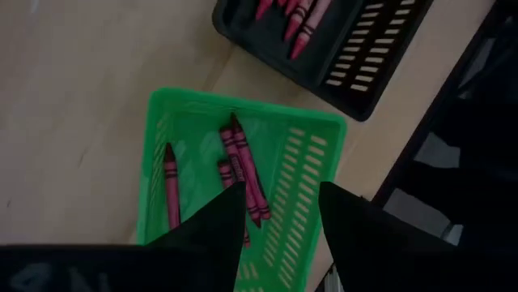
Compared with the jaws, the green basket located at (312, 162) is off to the right.
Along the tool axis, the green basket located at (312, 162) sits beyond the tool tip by 7.0 cm.
